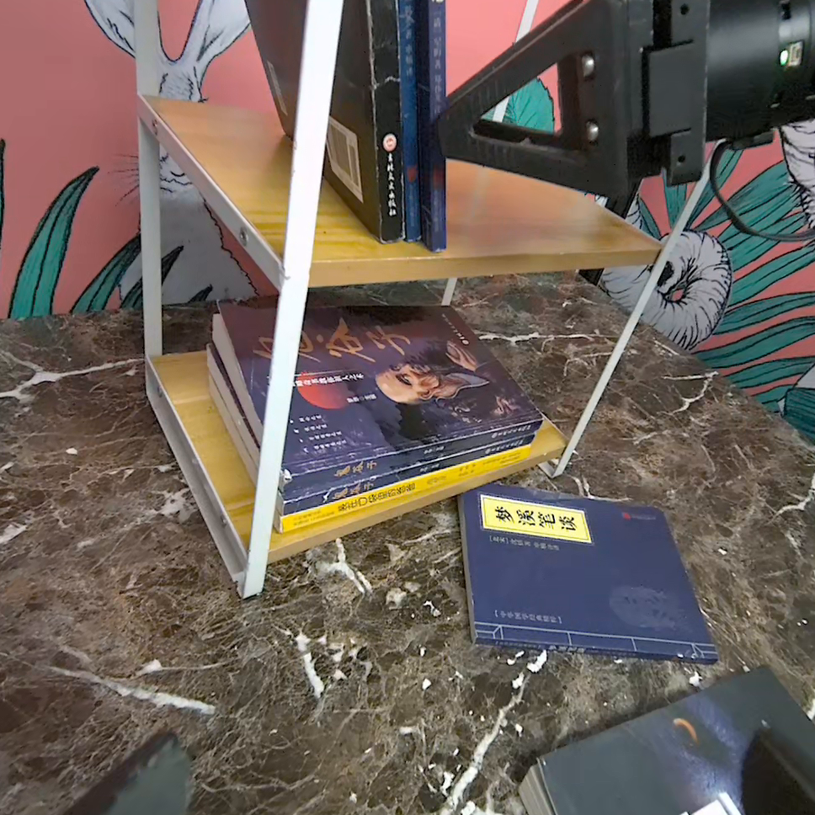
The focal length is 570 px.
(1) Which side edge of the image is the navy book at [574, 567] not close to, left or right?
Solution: left
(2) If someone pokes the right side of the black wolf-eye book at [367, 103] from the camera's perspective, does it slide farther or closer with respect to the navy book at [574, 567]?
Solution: farther
